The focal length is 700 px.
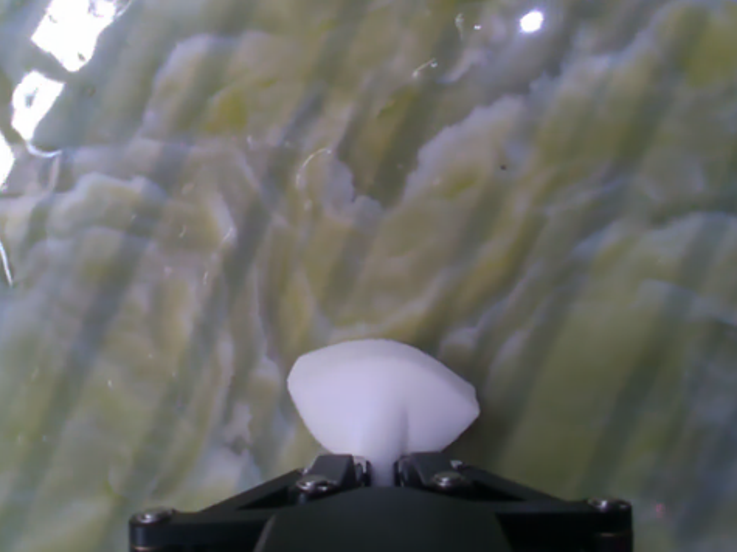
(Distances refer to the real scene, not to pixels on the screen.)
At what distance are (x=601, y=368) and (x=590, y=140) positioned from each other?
0.087 meters

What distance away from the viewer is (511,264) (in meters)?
0.268

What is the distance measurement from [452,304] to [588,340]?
54 millimetres

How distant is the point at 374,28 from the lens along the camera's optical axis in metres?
0.270

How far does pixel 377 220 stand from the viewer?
10.67 inches

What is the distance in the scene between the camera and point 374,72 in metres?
0.270

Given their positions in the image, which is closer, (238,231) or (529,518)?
(529,518)

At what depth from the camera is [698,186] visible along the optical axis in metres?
0.262

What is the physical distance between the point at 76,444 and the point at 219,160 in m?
0.124

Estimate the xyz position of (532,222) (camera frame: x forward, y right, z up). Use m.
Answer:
(0.267, 0.063, 0.021)

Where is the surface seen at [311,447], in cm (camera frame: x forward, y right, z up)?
(27.5, -2.2, -6.7)

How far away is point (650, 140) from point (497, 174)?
5.9 centimetres

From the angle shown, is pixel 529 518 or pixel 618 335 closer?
pixel 529 518

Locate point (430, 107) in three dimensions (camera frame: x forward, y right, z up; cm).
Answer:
(26.9, 2.4, 6.5)

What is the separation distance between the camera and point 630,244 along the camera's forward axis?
264mm

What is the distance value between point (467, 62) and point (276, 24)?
75 mm

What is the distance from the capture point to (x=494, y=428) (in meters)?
0.269

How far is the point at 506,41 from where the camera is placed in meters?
0.266

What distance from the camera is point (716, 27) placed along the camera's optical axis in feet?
0.856

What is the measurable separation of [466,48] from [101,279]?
0.550 feet

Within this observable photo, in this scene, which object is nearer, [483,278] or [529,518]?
[529,518]
